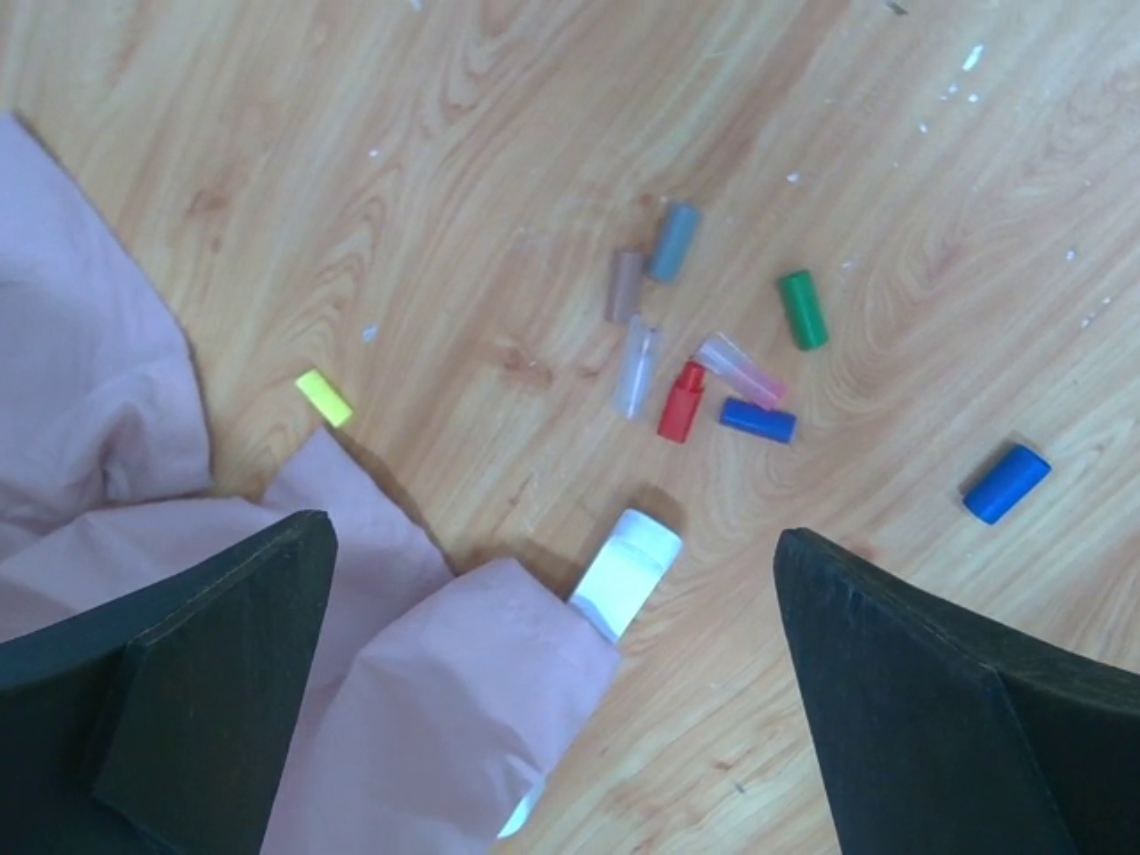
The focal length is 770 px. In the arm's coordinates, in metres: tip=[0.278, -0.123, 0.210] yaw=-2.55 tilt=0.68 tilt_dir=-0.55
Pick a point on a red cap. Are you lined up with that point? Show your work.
Red cap: at (683, 399)
Spot straight below the gripper: (701, 369)
Gap right in the picture ≈ -0.007 m
Gap up in the picture ≈ -0.012 m
Picture right, in the arm's axes = (cos(yaw), sin(yaw)) = (cos(-2.55), sin(-2.55)) = (-0.830, -0.558)
Picture up, in the arm's axes = (-sin(yaw), cos(yaw)) = (0.558, -0.830)
Move = gap right × picture right + gap up × picture up = -0.007 × (-0.830, -0.558) + (-0.012) × (0.558, -0.830) = (-0.001, 0.014) m
Goal = tip + move = (0.278, -0.123) + (-0.001, 0.014) = (0.277, -0.109) m
Length of the move = √((-0.001)² + 0.014²) = 0.014 m
Lined up (within 0.02 m)? 0.014 < 0.02, so yes
